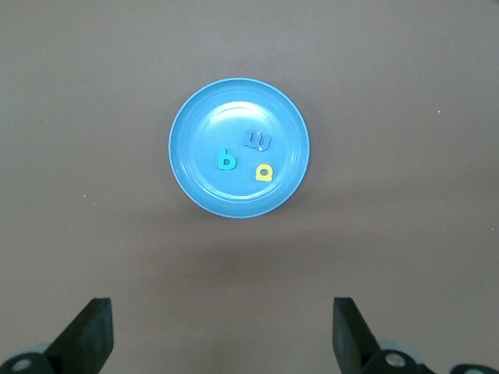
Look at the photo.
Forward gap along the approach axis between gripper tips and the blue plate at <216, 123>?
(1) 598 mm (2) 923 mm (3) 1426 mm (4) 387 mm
4
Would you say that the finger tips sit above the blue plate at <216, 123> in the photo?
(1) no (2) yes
1
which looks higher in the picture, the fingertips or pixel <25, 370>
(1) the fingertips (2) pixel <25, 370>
1
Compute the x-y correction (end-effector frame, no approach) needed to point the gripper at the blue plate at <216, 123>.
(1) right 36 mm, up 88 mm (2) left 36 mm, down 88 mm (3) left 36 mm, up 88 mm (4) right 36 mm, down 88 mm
3
